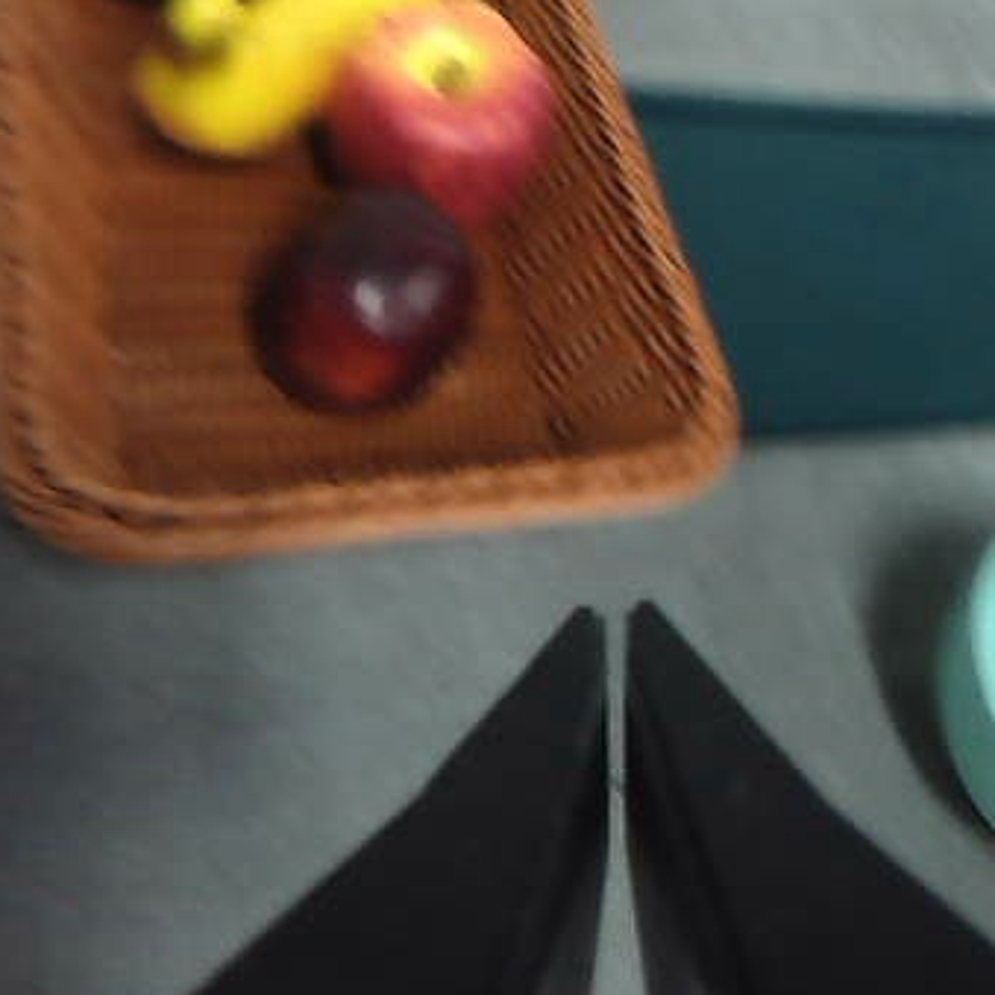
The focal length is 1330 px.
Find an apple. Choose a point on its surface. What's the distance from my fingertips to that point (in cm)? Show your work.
Where the fingertips would meet: pixel (628, 645), depth ≈ 12.3 cm
Apple: pixel (441, 104), depth ≈ 39.6 cm
Ahead = object depth - fingertip depth = 39.6 - 12.3 = 27.3 cm
Right of the fingertips ≈ -5.3 cm
Down from the fingertips ≈ -9.5 cm
Distance = √(ahead² + right² + down²) = √(27.3² + (-5.3)² + (-9.5)²) = 29.4 cm
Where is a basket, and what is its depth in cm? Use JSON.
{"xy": [71, 415], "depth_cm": 33.1}
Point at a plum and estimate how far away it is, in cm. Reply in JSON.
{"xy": [365, 294], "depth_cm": 35.2}
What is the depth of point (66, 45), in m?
0.424
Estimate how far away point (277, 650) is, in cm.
36.0
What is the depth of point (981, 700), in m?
0.381
